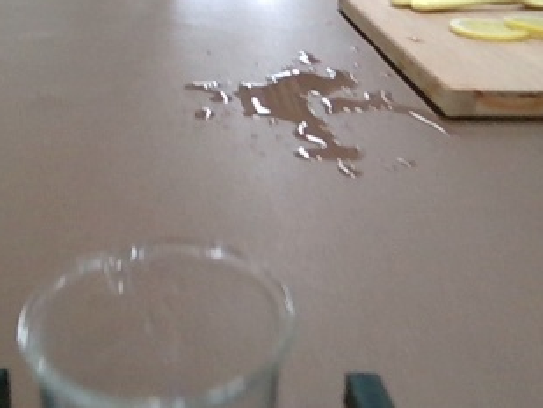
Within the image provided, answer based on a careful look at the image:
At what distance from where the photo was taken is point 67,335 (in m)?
0.204

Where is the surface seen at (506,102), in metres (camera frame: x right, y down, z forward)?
(0.132, -0.057, 0.387)

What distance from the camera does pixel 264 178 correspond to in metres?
0.313

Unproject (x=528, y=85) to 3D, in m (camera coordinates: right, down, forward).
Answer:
(0.147, -0.069, 0.395)

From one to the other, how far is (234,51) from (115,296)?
0.327m

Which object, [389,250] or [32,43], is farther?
[32,43]

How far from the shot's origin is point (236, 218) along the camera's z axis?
0.279 meters

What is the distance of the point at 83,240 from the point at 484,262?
5.88 inches

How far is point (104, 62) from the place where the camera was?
47.9 centimetres

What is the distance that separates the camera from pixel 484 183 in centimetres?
31.8

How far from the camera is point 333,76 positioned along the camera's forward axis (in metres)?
0.463

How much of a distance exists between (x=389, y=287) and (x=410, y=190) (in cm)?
7.9

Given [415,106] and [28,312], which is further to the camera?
[415,106]

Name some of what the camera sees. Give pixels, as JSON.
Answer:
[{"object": "clear glass beaker", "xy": [157, 401]}]

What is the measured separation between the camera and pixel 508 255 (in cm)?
26.1

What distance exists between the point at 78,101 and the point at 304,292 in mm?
229

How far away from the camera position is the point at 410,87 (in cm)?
44.6
